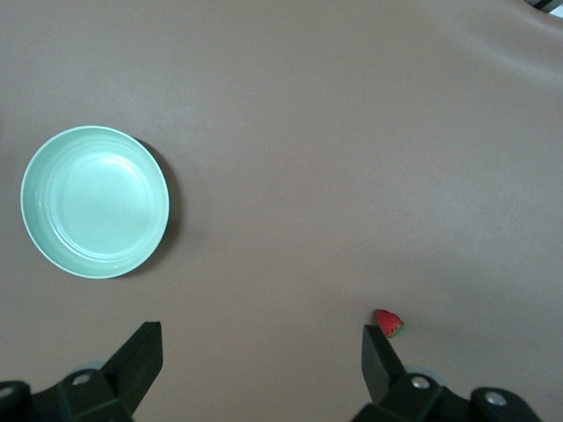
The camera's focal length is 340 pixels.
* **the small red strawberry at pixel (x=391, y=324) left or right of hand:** Right
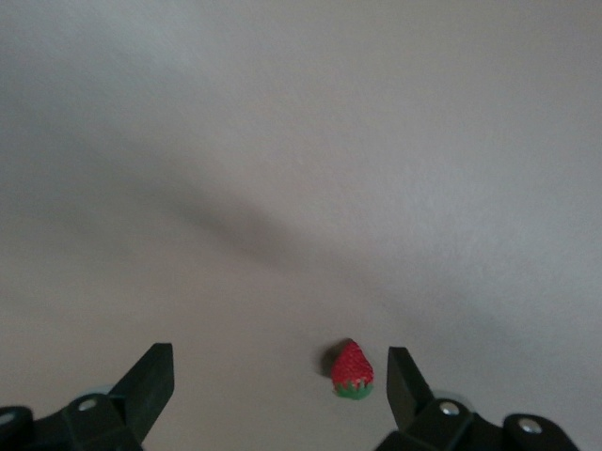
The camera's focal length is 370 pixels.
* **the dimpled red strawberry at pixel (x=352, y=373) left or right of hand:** Right
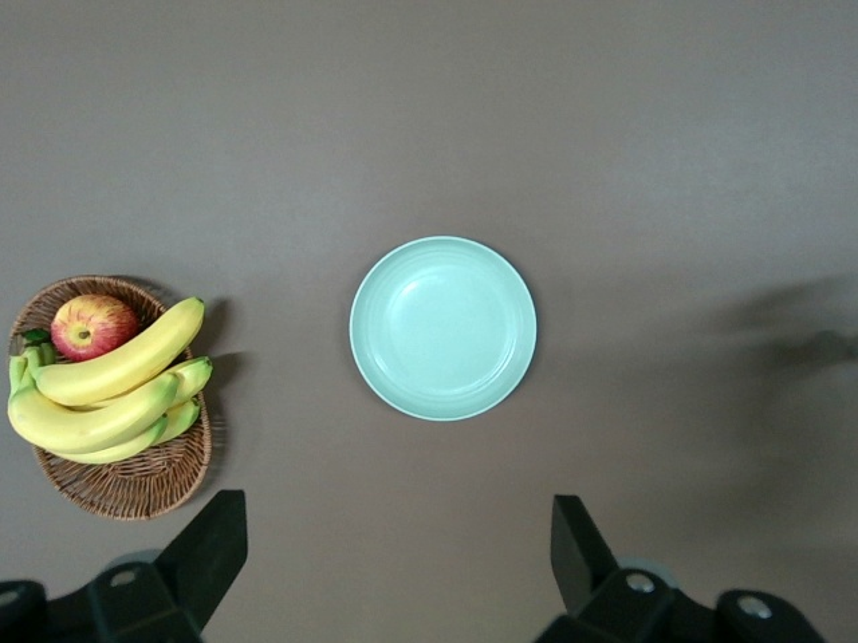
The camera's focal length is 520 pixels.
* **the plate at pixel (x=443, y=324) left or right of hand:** Right
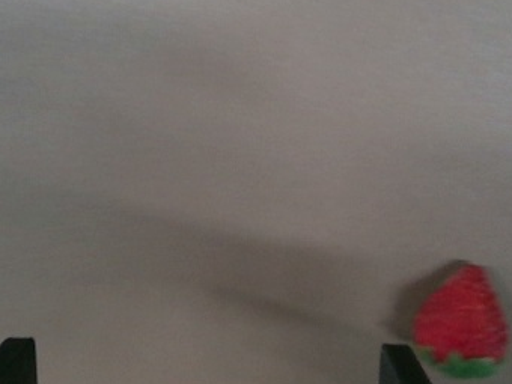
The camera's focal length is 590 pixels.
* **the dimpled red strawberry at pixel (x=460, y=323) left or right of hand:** Right
